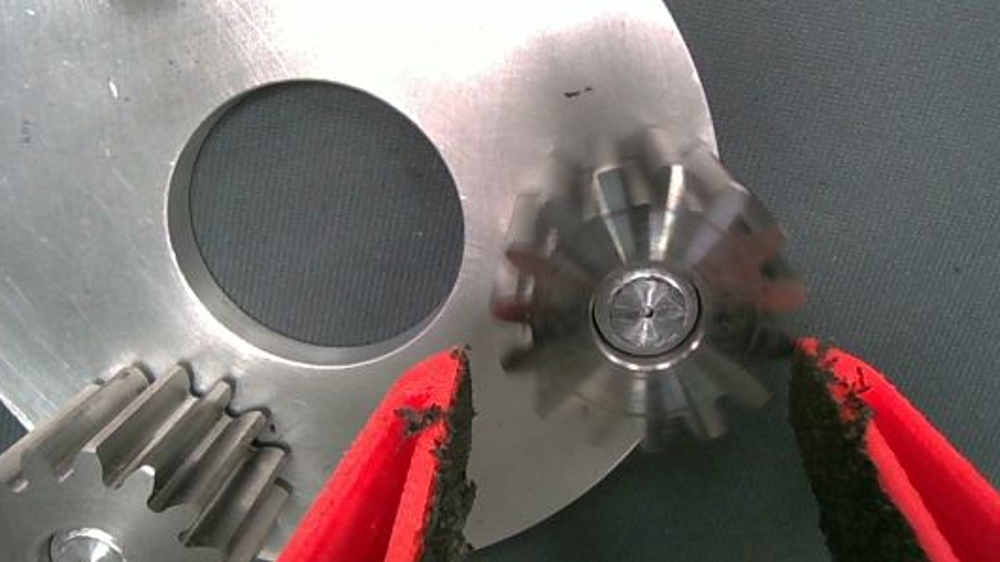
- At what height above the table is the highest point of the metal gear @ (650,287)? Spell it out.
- three centimetres
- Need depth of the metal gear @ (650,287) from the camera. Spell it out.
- nine centimetres
